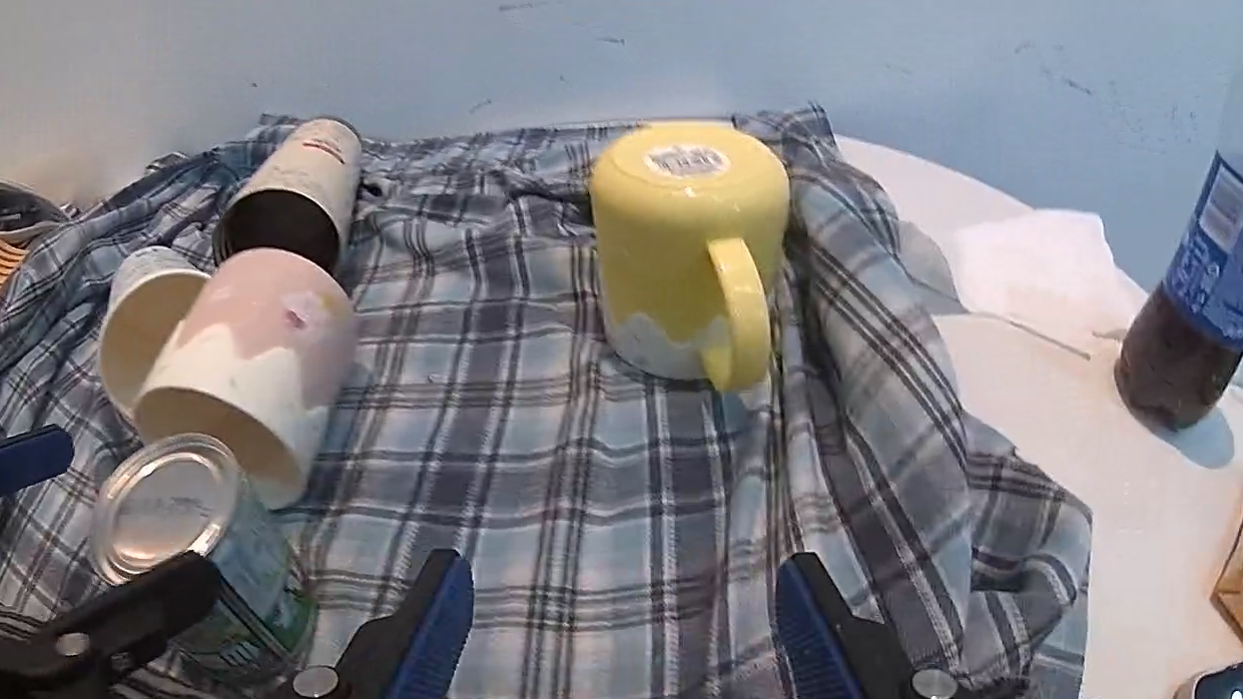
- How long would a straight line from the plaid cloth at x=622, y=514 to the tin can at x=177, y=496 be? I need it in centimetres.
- Around 16.0 cm.
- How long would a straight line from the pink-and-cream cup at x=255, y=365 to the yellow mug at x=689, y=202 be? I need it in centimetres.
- Around 17.0 cm.
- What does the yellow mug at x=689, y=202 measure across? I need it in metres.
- I'd put it at 0.075 m.
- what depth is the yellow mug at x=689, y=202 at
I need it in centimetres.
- Depth: 21.9 cm.
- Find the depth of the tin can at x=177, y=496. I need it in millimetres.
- I'd estimate 161 mm.
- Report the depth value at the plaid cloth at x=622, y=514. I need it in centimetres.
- Roughly 23.0 cm from the viewpoint.
